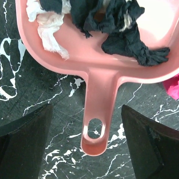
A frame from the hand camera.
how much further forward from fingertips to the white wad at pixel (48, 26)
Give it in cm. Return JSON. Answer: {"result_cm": 3}
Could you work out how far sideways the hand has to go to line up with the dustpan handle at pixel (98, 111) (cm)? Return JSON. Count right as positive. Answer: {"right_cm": 1}
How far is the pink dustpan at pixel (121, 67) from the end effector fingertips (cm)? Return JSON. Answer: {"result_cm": 5}
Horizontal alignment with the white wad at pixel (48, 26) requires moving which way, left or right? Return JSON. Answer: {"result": "left"}
